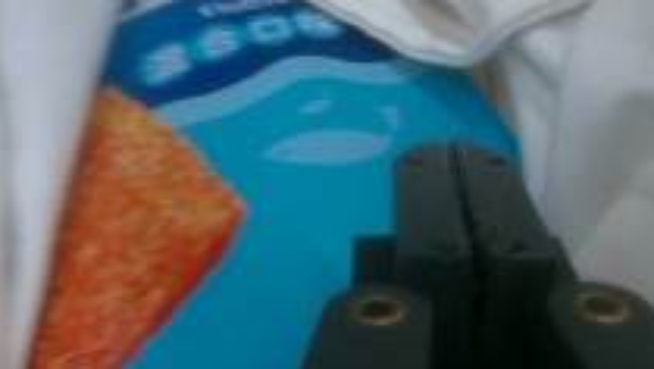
What's the camera depth reading for the point at 445,314 (inches)? Round it.
3 in
What's the distance to the point at 449,311 from the camera position (inches)? Round it.
3 in
How much distance separates the camera from the point at 151,32 (inches)? Round it.
8 in
Who is nearer to the camera, the point at 517,207 or the point at 377,351?
The point at 377,351
the camera and the point at 424,239 more than 2.4 in apart? Yes or no?
Yes
Between the point at 424,239 and the point at 151,32, what's the distance (inches)? Round it.
6 in
